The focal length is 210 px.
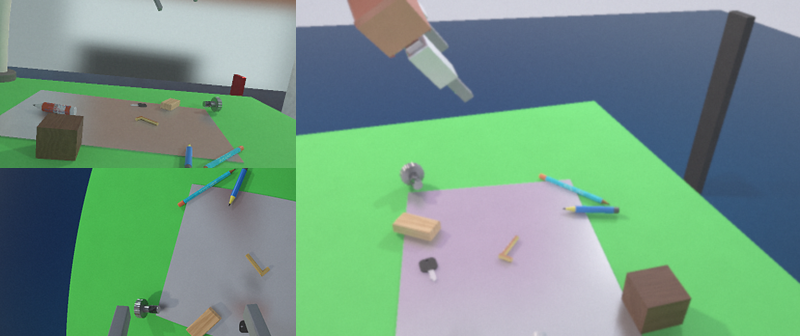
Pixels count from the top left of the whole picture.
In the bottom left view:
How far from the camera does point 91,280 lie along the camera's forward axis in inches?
19.53

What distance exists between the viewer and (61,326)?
1.687 meters

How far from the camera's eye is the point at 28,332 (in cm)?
194.0

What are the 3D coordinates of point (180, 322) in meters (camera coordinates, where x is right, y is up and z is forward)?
(0.058, -0.133, 0.380)

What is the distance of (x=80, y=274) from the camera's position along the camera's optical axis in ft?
1.692

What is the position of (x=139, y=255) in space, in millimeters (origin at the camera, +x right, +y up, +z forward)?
(-18, -8, 442)

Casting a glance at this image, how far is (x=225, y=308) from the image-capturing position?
34.5 cm

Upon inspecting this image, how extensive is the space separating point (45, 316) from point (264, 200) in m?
2.026

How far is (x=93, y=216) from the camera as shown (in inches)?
20.42

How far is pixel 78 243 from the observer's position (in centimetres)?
53.2

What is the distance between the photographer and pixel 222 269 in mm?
356

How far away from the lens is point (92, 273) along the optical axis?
497mm

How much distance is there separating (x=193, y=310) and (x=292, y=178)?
0.315 metres

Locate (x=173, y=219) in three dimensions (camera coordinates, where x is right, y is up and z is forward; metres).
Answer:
(0.051, 0.065, 0.416)
